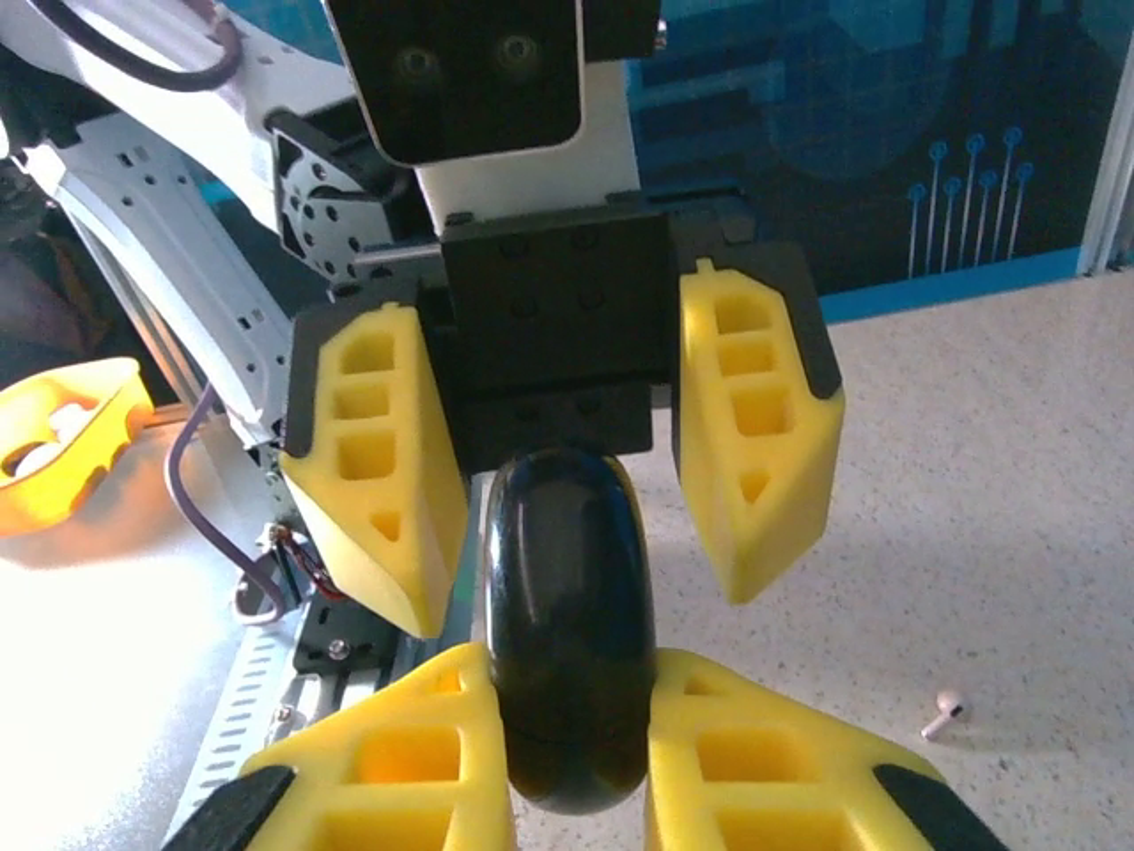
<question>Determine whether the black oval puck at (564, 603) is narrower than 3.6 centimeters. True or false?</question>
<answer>true</answer>
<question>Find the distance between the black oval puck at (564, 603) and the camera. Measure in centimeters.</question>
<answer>about 7.5 centimeters</answer>
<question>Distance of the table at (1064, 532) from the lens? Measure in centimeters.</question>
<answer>about 44.6 centimeters</answer>
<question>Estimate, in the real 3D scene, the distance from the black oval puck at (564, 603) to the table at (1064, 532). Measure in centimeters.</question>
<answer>about 49.4 centimeters</answer>
